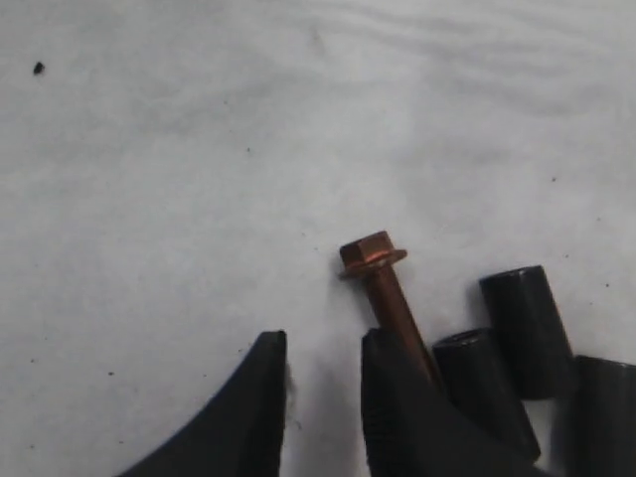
Camera-to-white cloth located at column 150, row 149 range? Roughly is fine. Don't use digits.
Answer:
Fourteen centimetres
From the camera, how far is point column 506, row 82? Roughly is fine. Don't use digits.
Answer:
Fifteen centimetres
Give me the depth of point column 35, row 222. Roughly is fine. Don't use digits.
Answer:
Fourteen centimetres
quick check: point column 537, row 74 or point column 618, row 413 closer to cam?
Answer:
Point column 618, row 413
Depth of point column 24, row 93 from the viewer? Roughly is fine. Don't use digits.
Answer:
Fourteen centimetres
I want to know how far the white cloth located at column 150, row 149 is from point column 537, row 74. Roughly is fine. Don't use digits.
Answer:
Twelve centimetres
